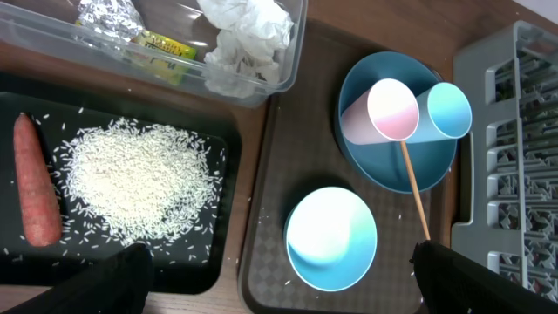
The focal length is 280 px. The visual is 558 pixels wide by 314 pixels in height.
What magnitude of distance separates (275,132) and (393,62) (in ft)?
0.661

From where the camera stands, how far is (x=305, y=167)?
0.385 metres

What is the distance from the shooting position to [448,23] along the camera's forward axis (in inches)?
20.58

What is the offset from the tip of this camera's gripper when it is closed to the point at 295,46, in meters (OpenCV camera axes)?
(0.016, -0.153, 0.210)

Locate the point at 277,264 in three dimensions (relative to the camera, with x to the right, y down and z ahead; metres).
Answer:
(-0.004, 0.134, 0.353)

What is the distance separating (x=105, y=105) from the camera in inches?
12.49

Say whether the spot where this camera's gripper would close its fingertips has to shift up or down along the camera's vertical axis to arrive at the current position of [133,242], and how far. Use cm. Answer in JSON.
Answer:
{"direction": "down", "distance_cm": 5.9}

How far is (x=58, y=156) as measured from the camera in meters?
0.296

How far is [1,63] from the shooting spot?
0.295 metres

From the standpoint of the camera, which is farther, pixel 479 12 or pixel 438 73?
pixel 479 12

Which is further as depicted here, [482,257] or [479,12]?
[479,12]

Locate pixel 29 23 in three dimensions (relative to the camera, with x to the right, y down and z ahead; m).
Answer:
(-0.214, -0.114, 0.238)

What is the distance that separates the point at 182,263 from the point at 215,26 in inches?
11.51

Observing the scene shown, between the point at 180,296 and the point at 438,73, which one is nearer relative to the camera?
the point at 180,296

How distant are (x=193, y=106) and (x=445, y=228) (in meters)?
0.419

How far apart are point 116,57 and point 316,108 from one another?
9.84 inches

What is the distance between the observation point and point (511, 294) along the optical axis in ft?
0.198

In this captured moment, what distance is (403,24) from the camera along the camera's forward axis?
486mm

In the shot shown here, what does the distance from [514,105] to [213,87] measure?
419mm

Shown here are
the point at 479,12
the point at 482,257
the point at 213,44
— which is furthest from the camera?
the point at 479,12

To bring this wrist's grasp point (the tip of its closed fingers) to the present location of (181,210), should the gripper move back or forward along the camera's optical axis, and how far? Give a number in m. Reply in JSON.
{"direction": "forward", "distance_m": 0.231}

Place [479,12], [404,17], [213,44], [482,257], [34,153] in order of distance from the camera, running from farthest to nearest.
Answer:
[479,12]
[404,17]
[482,257]
[213,44]
[34,153]

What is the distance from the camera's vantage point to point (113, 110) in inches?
12.60

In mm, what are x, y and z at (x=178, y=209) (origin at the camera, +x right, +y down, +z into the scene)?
(-118, 60, 326)

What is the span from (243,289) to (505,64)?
0.493 meters

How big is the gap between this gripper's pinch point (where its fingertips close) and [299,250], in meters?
0.281

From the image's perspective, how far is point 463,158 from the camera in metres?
0.462
